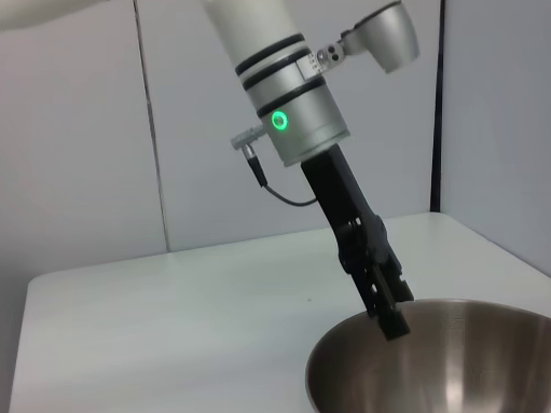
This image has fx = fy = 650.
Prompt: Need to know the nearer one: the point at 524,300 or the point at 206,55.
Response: The point at 524,300

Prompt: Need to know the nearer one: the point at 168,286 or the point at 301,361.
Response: The point at 301,361

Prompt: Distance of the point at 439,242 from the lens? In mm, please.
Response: About 891 mm

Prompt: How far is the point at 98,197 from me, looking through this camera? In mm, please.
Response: About 861 mm

